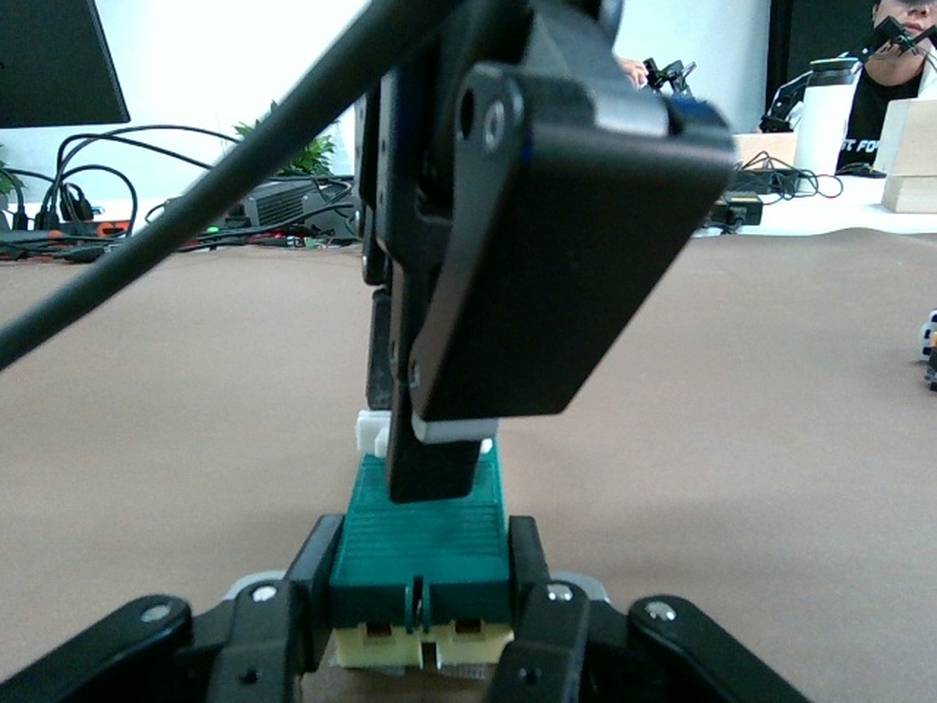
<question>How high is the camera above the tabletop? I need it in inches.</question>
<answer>5.0 in</answer>
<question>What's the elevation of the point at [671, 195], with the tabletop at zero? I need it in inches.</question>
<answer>4.6 in</answer>
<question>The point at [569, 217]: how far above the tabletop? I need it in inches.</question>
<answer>4.5 in</answer>
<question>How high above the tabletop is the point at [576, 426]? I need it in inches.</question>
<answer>0.0 in</answer>
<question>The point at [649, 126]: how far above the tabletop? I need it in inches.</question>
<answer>5.0 in</answer>
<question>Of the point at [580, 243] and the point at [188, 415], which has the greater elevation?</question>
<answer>the point at [580, 243]</answer>
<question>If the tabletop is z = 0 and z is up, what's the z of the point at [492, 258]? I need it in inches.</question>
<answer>4.3 in</answer>
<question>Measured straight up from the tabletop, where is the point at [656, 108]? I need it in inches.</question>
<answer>5.1 in</answer>
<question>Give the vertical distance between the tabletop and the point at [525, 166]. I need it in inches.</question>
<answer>4.8 in</answer>
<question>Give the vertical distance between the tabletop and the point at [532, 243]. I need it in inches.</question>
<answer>4.3 in</answer>
